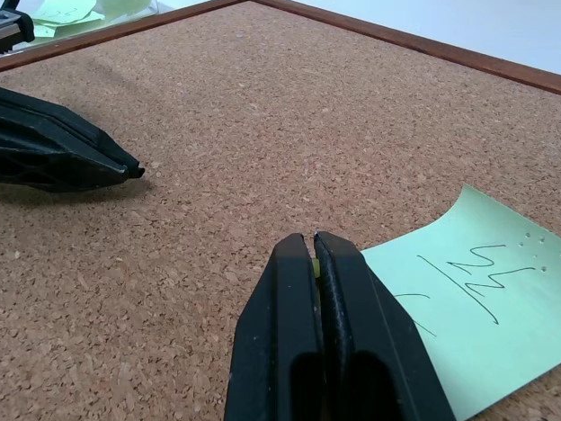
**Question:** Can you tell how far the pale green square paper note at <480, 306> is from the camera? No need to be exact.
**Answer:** 4 inches.

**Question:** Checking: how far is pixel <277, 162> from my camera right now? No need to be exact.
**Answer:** 6 inches.

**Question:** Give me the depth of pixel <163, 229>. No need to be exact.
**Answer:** 5 inches.

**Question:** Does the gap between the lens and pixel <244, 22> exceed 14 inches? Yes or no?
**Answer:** No.

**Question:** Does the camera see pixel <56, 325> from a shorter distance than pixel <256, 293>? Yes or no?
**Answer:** No.

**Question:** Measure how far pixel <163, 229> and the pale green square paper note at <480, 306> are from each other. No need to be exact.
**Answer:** 4 inches.

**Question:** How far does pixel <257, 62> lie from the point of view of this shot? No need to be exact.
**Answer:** 8 inches.

